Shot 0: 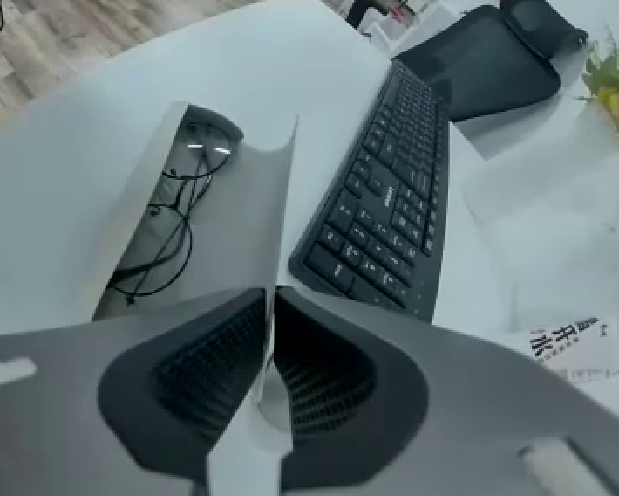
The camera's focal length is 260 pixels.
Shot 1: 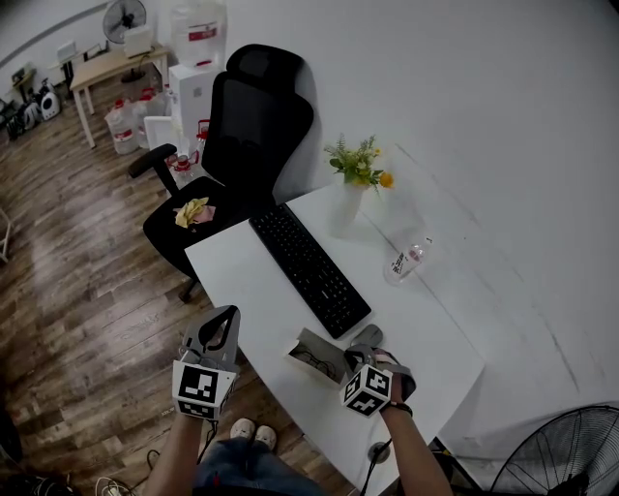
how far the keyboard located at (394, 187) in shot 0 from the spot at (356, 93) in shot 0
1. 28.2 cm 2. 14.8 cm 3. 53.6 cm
2
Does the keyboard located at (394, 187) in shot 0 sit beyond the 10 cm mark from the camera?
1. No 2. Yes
2
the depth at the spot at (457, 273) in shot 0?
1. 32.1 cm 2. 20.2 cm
1
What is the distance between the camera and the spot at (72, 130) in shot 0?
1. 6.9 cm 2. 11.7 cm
2
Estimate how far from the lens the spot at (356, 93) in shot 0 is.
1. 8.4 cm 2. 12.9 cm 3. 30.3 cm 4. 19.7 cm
3
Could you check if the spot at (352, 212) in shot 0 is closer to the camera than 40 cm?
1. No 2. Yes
2
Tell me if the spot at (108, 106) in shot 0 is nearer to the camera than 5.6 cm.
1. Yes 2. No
2
